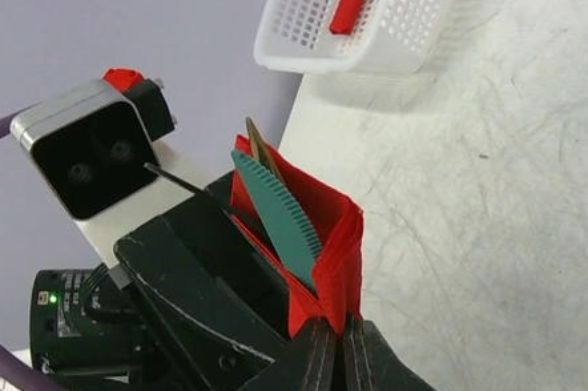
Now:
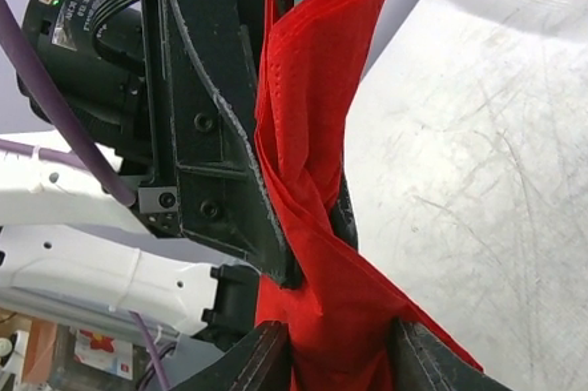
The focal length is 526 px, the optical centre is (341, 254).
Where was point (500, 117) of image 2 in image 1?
[389, 194]
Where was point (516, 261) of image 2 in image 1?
[439, 325]
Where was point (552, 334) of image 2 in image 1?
[487, 386]
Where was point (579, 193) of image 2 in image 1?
[471, 249]
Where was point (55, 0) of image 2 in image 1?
moved
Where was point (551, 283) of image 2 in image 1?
[473, 338]
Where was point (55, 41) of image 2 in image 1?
moved
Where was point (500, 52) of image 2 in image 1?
[373, 135]
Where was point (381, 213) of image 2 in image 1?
hidden
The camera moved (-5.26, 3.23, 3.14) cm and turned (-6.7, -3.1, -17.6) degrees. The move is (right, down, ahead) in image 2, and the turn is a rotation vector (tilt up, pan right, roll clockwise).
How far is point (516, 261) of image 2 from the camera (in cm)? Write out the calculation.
Match in image 1: (439, 325)
Lens distortion: small
Corrected for the turn = (439, 325) rotated by (6.7, 3.1, 17.6) degrees = (450, 295)
Parallax in x = 450 - 516 = -66 px
Pixels from centre = 450 - 341 = 109 px
Depth = (focal length × move right - pixels from centre × move ahead) / parallax = (526 × (-5.26) - 109 × 3.14) / (-66) = (-2766.76 - 342.26) / (-66) = -3109.02 / (-66) = 47.1 cm
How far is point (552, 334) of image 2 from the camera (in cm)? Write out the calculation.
Match in image 1: (487, 386)
Lens distortion: small
Corrected for the turn = (487, 386) rotated by (6.7, 3.1, 17.6) degrees = (476, 366)
Parallax in x = 476 - 552 = -76 px
Pixels from centre = 476 - 341 = 135 px
Depth = (focal length × move right - pixels from centre × move ahead) / parallax = (526 × (-5.26) - 135 × 3.14) / (-76) = (-2766.76 - 423.9) / (-76) = -3190.66 / (-76) = 42.0 cm
